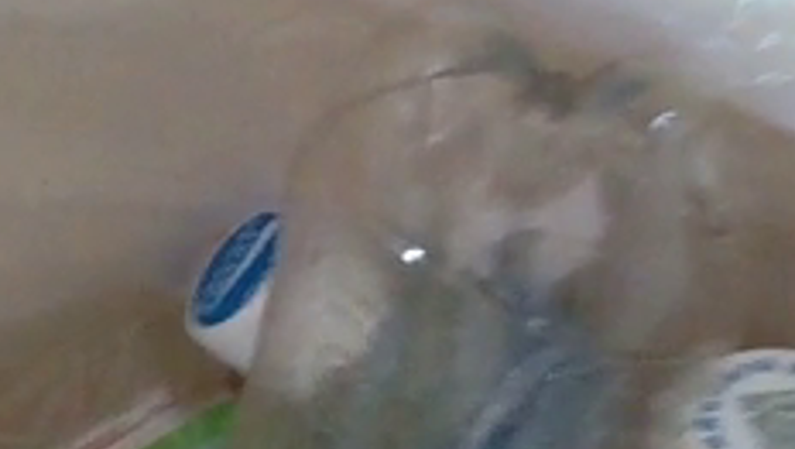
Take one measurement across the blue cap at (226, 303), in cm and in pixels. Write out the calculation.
Physical size ≈ 2.5 cm
Edges: (213, 358), (247, 222)
Apparent size = √((247 − 213)² + (358 − 222)²) = 140 px
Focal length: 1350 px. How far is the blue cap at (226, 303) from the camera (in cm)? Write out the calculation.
Depth = focal length × physical size / apparent size = 1350 × 2.5 / 140 = 24.1 cm
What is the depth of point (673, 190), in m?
0.19
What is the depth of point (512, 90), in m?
0.19
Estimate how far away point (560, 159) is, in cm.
18.9
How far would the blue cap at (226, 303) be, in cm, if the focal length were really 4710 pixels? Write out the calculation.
Depth = focal length × physical size / apparent size = 4710 × 2.5 / 140 = 84.1 cm
